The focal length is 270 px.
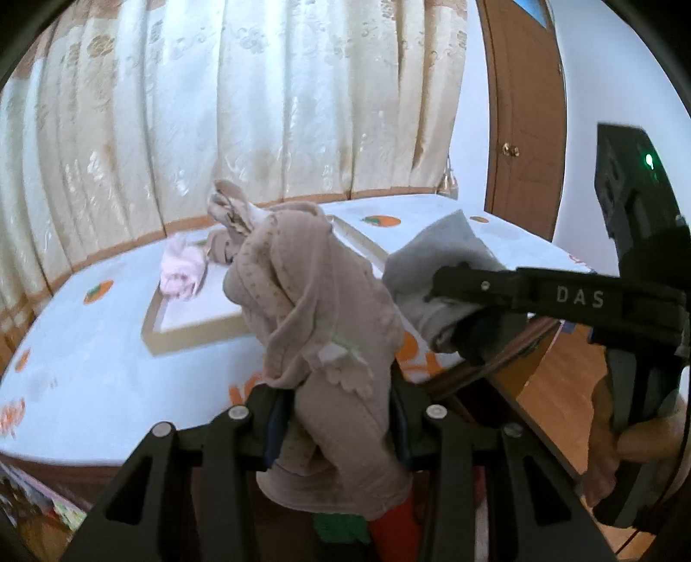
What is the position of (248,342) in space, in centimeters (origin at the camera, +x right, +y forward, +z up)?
(-9.1, 25.6, -4.7)

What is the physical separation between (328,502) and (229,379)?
16.8 cm

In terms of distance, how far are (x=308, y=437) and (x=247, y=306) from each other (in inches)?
1.98

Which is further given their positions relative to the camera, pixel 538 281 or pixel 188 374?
pixel 188 374

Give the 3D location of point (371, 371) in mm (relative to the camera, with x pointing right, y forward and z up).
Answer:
(11, 81, -24)

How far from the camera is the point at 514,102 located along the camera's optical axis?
72.9 centimetres

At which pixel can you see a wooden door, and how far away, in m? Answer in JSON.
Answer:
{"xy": [527, 108], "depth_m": 0.762}

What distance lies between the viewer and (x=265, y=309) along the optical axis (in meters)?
0.08

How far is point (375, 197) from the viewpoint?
2.371 feet

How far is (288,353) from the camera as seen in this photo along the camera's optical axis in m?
0.08

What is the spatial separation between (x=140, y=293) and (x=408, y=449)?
0.45 m

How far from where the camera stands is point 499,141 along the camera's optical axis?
2.675ft

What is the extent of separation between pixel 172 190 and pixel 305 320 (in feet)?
2.07

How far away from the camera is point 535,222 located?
3.771 feet

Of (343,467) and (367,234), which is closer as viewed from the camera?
(343,467)

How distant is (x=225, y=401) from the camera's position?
193 millimetres

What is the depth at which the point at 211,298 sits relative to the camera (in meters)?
0.33

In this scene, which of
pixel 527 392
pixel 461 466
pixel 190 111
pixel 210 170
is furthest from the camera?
pixel 527 392
